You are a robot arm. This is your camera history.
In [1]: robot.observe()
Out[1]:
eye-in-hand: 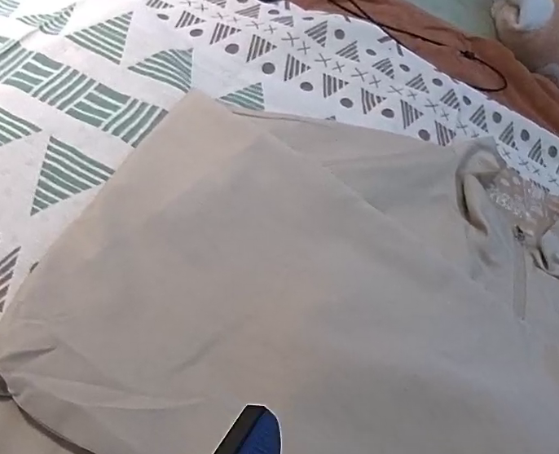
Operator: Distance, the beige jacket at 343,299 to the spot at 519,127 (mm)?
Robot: around 410 millimetres
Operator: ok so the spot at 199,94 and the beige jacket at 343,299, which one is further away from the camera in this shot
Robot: the spot at 199,94
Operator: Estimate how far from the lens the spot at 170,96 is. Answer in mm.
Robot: around 429 millimetres
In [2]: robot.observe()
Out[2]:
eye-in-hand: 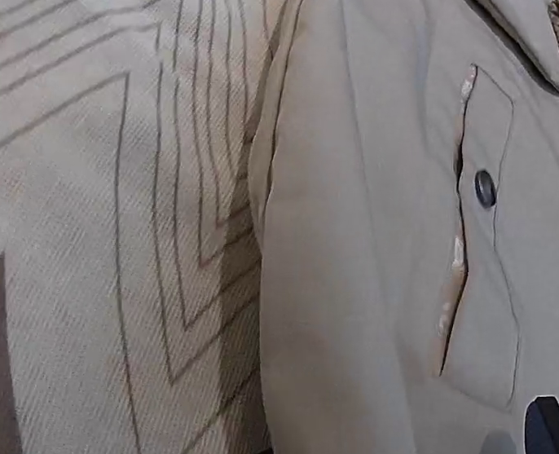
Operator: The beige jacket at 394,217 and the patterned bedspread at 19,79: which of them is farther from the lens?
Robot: the beige jacket
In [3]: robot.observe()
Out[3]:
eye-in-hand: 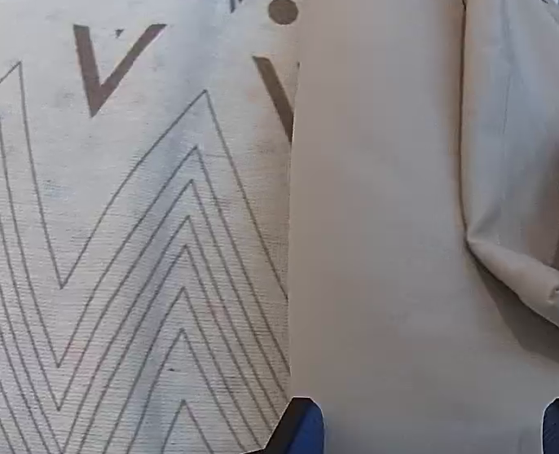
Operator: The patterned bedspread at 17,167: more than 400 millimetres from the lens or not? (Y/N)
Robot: N
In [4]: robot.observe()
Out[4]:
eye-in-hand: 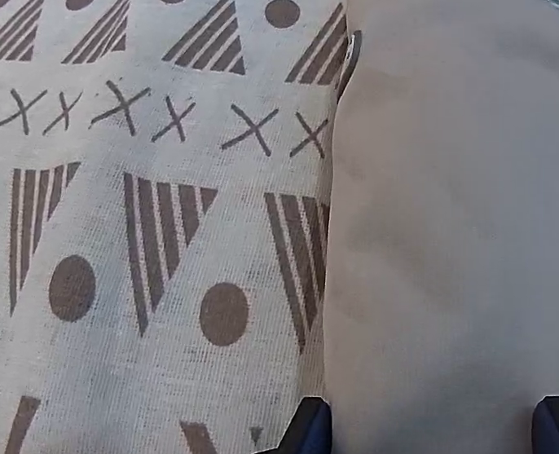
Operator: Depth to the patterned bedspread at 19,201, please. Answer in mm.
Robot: around 143 millimetres
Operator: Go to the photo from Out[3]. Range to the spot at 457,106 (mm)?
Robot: around 183 millimetres
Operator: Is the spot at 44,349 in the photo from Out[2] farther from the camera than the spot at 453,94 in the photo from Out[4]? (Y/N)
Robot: N
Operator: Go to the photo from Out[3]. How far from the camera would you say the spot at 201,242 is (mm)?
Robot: around 171 millimetres
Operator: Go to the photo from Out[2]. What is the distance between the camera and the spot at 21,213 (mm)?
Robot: around 90 millimetres
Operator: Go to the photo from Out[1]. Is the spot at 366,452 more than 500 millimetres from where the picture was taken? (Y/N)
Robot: N
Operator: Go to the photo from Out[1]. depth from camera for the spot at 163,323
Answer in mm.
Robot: around 279 millimetres
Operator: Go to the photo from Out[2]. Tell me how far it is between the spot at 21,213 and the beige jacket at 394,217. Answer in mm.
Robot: around 89 millimetres
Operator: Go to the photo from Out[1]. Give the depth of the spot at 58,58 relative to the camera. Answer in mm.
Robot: around 418 millimetres
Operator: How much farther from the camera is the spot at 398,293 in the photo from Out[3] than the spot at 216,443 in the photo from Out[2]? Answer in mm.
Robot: 51 millimetres
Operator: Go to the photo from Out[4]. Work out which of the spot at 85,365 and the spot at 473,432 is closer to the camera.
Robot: the spot at 473,432
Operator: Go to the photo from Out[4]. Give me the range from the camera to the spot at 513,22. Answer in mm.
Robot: around 155 millimetres
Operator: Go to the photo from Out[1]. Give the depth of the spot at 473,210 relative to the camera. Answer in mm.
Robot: around 423 millimetres
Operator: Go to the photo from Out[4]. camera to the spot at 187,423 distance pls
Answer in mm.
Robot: around 122 millimetres
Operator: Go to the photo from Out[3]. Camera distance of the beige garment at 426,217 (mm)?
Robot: around 160 millimetres
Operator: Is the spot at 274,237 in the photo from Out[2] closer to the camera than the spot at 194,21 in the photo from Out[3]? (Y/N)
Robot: Y
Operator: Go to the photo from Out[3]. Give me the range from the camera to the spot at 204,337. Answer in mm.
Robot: around 161 millimetres
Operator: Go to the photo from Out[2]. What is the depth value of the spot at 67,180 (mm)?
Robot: around 98 millimetres
